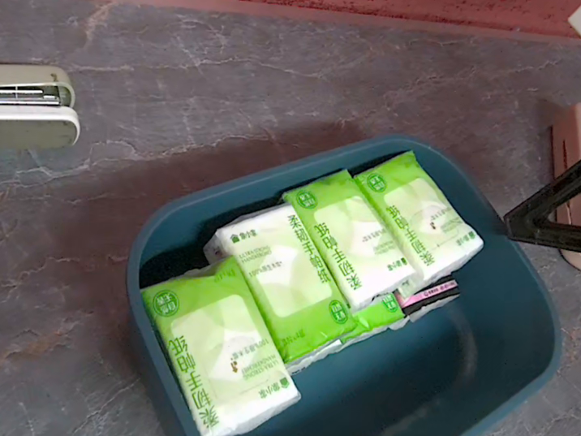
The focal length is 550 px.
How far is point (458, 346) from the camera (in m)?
0.37
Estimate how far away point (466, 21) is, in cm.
60.0
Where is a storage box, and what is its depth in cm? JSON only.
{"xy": [406, 398], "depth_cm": 34.4}
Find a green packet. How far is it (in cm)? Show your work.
Pixel: (238, 387)
Edges: (174, 370), (266, 329)
Size in the image = sqrt((266 - 174)^2 + (370 - 329)^2) = 101 px
Physical size ≈ 4.8 cm
Distance = focal length * physical size / size in the image = 550 * 4.8 / 101 = 26.1 cm
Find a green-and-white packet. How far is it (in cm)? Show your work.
Pixel: (357, 245)
Edges: (317, 180), (384, 293)
Size in the image = sqrt((384 - 317)^2 + (293 - 180)^2) = 131 px
Physical size ≈ 7.3 cm
Distance = focal length * physical size / size in the image = 550 * 7.3 / 131 = 30.6 cm
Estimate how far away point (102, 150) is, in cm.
35.7
